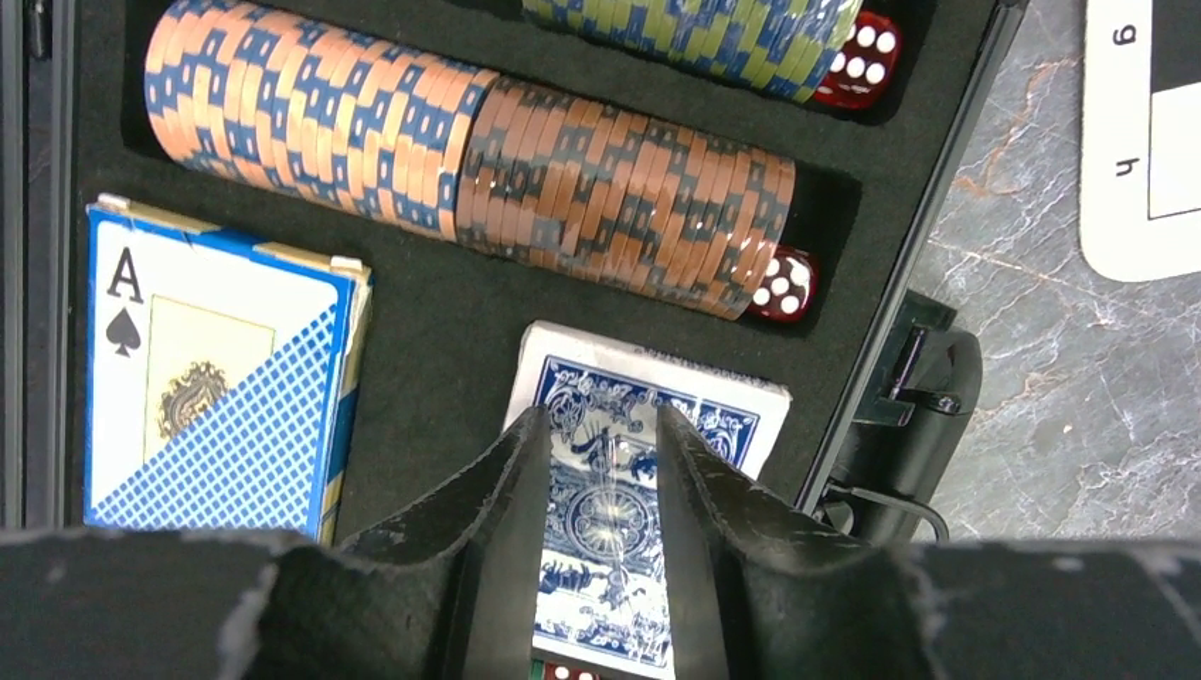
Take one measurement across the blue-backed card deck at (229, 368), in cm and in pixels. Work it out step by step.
Real size ~ 6.7 cm
Endpoints: (88, 359), (356, 377)
Apparent size = sqrt((356 - 88)**2 + (377 - 359)**2) = 269 px
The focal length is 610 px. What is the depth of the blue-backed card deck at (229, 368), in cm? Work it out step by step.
Distance from the camera = focal length * real size / apparent size = 610 * 6.7 / 269 = 15.2 cm
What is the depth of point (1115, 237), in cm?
18.9
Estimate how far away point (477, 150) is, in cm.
12.4
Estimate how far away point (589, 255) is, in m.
0.13
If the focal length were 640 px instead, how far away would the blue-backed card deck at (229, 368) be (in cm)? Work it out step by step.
Distance from the camera = focal length * real size / apparent size = 640 * 6.7 / 269 = 15.9 cm
